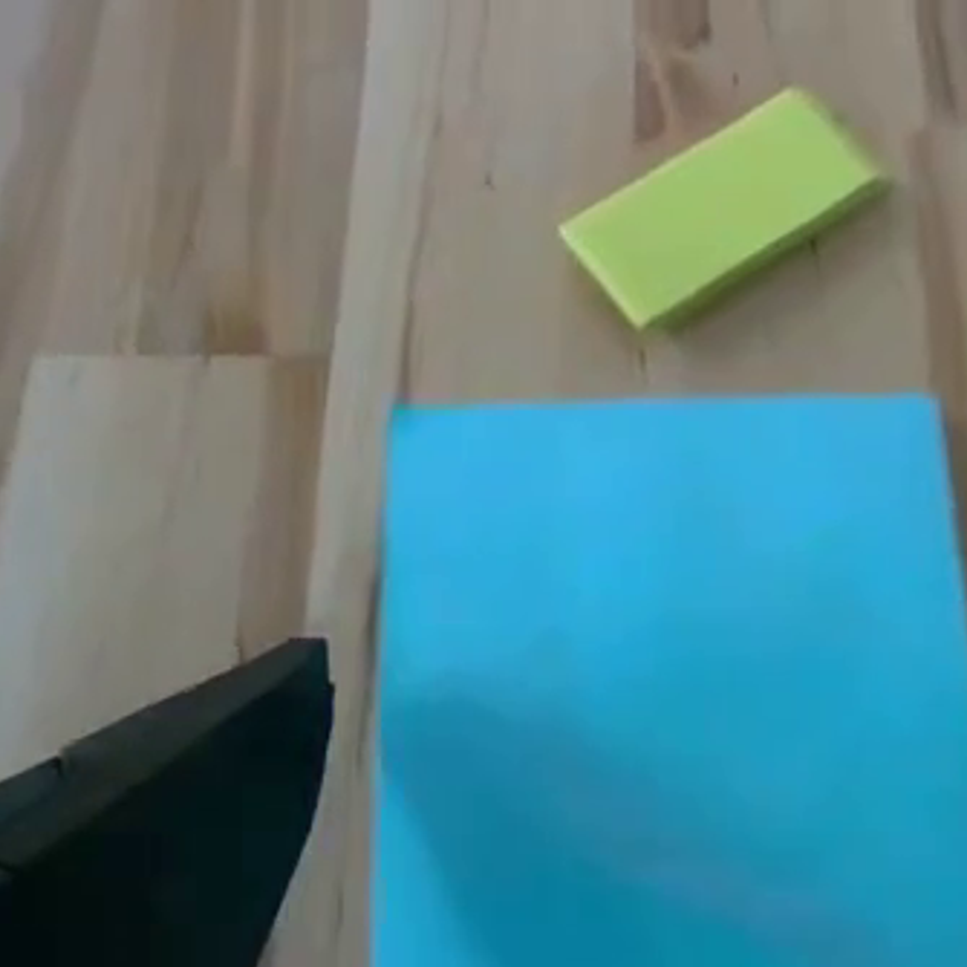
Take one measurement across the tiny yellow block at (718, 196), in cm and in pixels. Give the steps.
True size ≈ 2.2 cm
Edge pixels: (689, 148), (761, 267)
Apparent size = √((761 - 689)² + (267 - 148)²) = 139 px
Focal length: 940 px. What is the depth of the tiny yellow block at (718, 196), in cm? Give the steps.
Depth = focal length · true size / apparent size = 940 · 2.2 / 139 = 14.9 cm
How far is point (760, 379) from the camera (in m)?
0.139
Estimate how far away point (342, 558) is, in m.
0.131
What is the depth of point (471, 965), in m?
0.111
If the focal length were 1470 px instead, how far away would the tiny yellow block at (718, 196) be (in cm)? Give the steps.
Depth = focal length · true size / apparent size = 1470 · 2.2 / 139 = 23.3 cm
